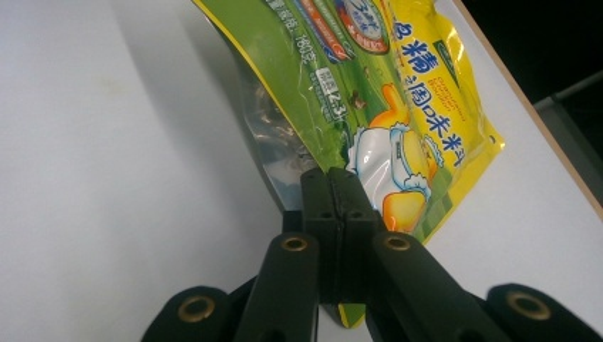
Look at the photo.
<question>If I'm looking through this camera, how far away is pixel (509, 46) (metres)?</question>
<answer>1.390 m.</answer>
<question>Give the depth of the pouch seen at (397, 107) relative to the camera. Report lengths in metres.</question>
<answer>0.139 m.</answer>
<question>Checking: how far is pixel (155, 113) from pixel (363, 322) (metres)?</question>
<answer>0.102 m.</answer>
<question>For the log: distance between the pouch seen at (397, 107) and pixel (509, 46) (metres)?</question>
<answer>1.634 m.</answer>
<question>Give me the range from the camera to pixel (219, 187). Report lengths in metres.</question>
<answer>0.114 m.</answer>
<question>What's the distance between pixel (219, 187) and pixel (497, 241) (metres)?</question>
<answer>0.166 m.</answer>
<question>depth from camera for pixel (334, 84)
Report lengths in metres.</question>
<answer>0.116 m.</answer>
